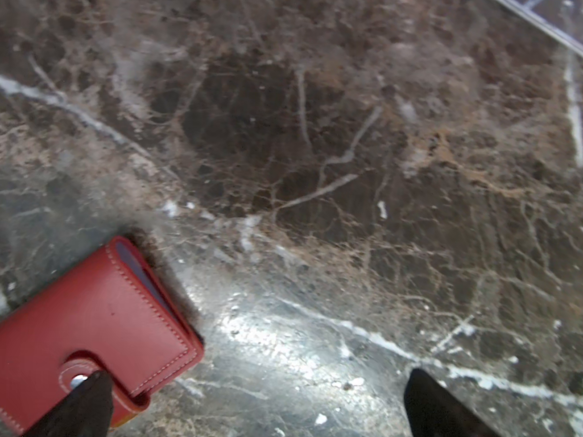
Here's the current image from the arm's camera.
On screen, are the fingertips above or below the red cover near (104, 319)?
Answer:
below
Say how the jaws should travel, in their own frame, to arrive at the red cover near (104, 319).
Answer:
3.0 inches left, 1.0 inches down, 2.0 inches forward
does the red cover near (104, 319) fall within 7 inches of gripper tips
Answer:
yes
